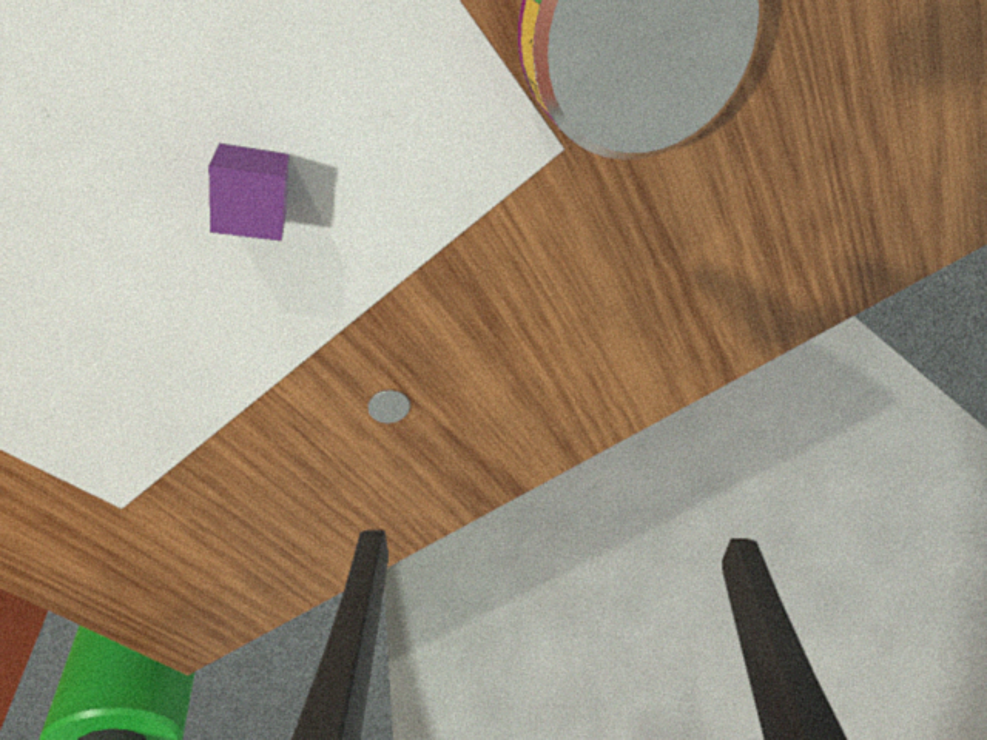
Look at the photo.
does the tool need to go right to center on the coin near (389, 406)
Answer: no
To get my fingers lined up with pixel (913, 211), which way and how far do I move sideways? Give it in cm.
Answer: right 19.9 cm
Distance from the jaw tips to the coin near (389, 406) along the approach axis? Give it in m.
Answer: ~0.179 m
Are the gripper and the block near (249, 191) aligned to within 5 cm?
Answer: no
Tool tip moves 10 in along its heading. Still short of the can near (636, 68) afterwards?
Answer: no
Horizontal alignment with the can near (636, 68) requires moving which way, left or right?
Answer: right
